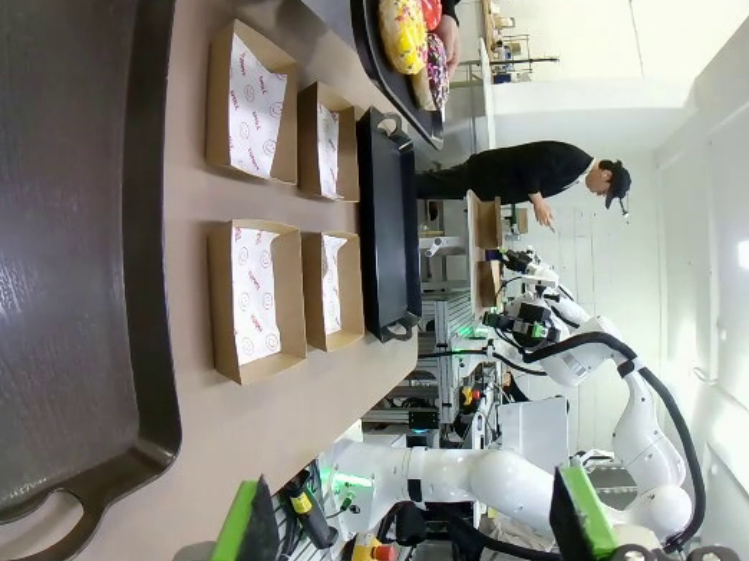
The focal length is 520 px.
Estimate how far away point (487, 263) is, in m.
2.717
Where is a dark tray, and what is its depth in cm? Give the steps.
Location: (396, 299)
Edge pixels: (383, 114), (394, 338)
Size in the image = √((394 - 383)² + (338 - 114)²) = 224 px
Physical size ≈ 41.2 cm
Distance from the camera = focal length · physical size / size in the image = 520 · 41.2 / 224 = 95.6 cm
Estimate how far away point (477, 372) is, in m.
2.788
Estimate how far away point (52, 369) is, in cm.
25.0
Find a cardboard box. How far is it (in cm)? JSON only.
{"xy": [355, 316], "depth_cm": 74.5}
